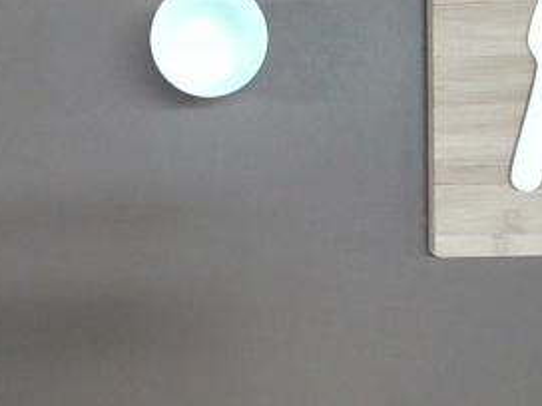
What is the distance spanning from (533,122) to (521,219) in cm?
7.3

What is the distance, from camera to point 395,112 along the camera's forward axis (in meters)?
0.593

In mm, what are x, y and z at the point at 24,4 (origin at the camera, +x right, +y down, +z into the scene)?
(-188, -151, 565)

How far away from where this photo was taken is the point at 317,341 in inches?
23.96

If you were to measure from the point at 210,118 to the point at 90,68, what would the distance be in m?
0.099

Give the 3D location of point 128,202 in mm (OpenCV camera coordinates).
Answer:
(-110, -1, 587)

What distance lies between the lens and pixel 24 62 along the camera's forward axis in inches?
22.44

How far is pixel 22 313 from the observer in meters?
0.591

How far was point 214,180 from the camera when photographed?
0.590m

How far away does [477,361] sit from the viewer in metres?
0.618

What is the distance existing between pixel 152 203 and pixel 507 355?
0.971 ft

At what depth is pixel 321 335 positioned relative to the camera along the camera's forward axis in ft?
1.995

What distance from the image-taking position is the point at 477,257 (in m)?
0.609

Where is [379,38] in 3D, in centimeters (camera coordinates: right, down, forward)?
(8.0, -12.4, 58.6)

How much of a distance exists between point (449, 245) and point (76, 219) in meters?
0.283

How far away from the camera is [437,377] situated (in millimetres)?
617

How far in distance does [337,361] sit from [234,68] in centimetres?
24.1

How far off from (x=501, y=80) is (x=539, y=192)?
87 millimetres
